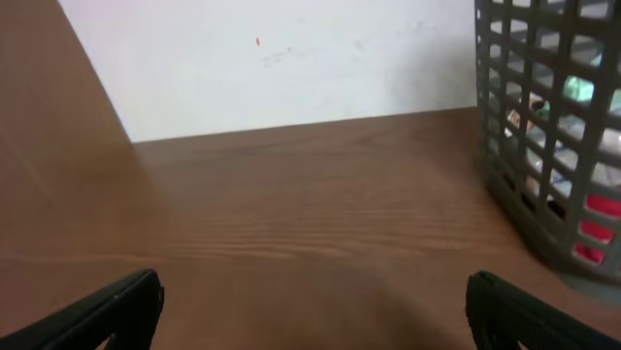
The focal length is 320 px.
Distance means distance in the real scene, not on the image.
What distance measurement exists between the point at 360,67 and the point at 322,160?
0.652 feet

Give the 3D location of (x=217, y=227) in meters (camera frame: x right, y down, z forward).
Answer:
(-0.121, 0.067, 0.403)

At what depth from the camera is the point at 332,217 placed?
38.2 cm

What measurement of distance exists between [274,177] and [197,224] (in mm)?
132

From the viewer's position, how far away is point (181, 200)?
47.4 cm

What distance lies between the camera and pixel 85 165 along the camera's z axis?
0.60m

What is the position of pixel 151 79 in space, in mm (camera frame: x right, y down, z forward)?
(-325, -194, 633)

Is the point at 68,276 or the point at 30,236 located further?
the point at 30,236

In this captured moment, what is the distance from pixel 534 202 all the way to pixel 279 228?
25.8cm

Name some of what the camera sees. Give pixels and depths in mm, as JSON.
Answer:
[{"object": "white wall", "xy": [291, 58], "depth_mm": 578}]

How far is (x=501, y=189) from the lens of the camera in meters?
0.34

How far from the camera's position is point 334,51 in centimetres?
56.1

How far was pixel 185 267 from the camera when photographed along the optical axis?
1.153ft

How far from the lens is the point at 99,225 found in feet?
1.49

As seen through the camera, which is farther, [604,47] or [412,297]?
[412,297]

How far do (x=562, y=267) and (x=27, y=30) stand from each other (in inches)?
31.12

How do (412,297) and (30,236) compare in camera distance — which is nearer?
(412,297)

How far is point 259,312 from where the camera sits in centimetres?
28.6
